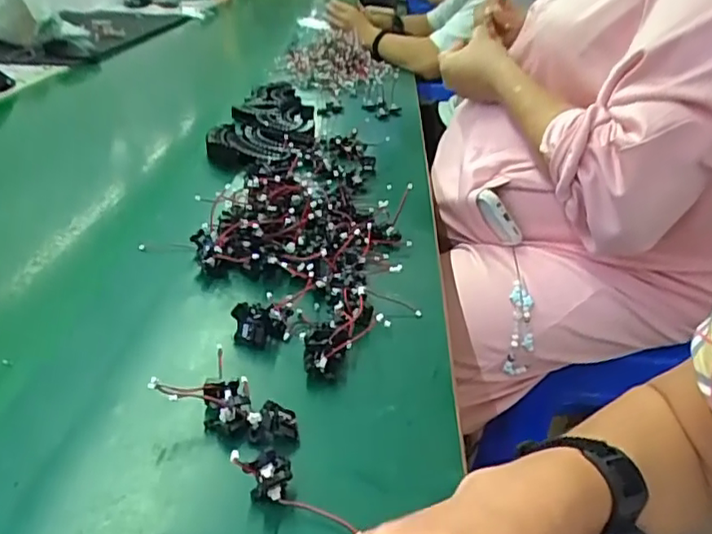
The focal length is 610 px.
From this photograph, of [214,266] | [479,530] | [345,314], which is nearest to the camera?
[479,530]

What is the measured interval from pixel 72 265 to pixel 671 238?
1.907 ft

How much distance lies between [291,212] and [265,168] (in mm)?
67

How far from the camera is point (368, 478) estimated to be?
378mm

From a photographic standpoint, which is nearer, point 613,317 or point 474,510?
point 474,510

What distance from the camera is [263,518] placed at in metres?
0.34

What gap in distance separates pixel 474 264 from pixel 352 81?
2.166 ft

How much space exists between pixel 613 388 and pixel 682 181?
0.36m

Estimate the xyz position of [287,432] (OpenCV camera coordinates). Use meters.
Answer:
(-0.043, 0.106, 0.388)

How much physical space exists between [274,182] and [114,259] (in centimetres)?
16.6

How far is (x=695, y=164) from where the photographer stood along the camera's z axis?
570 mm

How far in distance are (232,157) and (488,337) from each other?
398 mm

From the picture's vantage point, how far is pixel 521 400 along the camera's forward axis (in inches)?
32.10

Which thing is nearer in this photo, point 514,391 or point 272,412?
point 272,412

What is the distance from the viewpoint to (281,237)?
579 mm

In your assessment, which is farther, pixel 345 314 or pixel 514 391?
pixel 514 391

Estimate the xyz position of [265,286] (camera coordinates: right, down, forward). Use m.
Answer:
(-0.080, 0.018, 0.540)

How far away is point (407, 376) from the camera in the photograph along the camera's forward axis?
45.8 centimetres

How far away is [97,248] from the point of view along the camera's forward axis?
55.9cm

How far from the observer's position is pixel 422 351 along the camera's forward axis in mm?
482

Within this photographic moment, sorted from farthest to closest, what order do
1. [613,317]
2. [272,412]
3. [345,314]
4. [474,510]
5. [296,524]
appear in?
[613,317] > [345,314] > [272,412] > [296,524] > [474,510]

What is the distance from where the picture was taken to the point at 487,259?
75.3 cm

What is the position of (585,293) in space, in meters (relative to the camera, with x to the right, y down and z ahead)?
(0.270, 0.031, 0.715)
